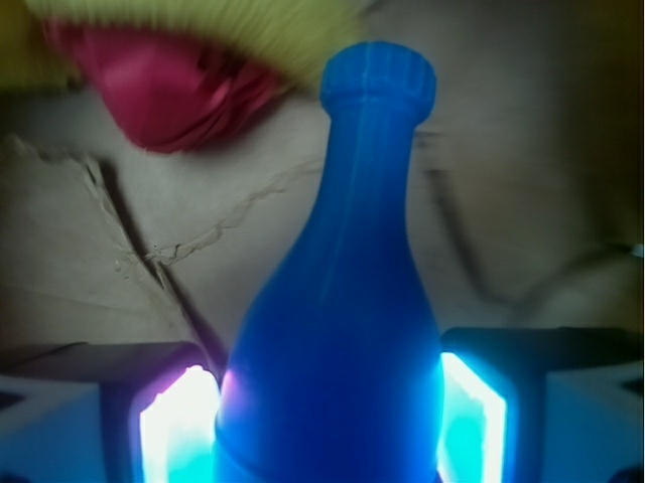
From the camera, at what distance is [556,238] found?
0.122 meters

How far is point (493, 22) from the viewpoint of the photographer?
113mm

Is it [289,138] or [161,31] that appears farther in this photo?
[289,138]

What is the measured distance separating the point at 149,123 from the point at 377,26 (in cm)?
8.4

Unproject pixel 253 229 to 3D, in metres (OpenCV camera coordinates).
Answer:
(-0.020, -0.006, 0.128)

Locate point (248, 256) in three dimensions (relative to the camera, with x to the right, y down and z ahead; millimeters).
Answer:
(-23, 4, 129)

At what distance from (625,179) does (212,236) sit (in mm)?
164

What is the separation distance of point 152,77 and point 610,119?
0.161 metres

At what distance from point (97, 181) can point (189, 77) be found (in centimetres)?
6.2

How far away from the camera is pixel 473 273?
12.5 cm

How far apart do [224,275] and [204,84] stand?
0.070 metres

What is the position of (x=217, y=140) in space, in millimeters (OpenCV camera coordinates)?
(-33, -39, 122)

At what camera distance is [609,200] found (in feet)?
0.390

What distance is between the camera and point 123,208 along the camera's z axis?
0.411 feet

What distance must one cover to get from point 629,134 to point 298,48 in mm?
132

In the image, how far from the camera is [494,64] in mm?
115

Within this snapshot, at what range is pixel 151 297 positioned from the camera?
5.09 inches

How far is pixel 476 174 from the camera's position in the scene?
0.121 metres

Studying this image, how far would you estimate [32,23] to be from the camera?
8.0 centimetres

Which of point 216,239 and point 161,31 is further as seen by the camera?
point 216,239
